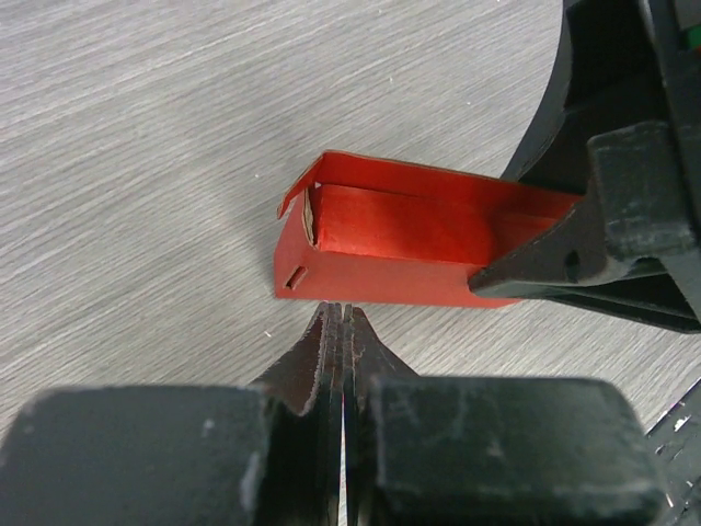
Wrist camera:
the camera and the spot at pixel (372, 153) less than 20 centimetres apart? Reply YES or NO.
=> NO
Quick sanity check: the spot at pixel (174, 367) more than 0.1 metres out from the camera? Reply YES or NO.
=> YES
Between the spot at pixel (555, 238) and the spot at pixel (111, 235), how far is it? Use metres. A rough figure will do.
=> Approximately 0.20 metres.
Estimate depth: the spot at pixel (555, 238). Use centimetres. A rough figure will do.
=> The camera is 11 centimetres from the spot at pixel (555, 238).
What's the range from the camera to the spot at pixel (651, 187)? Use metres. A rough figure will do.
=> The camera is 0.07 metres from the spot at pixel (651, 187).
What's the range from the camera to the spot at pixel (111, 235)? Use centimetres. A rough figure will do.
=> The spot at pixel (111, 235) sits about 21 centimetres away.
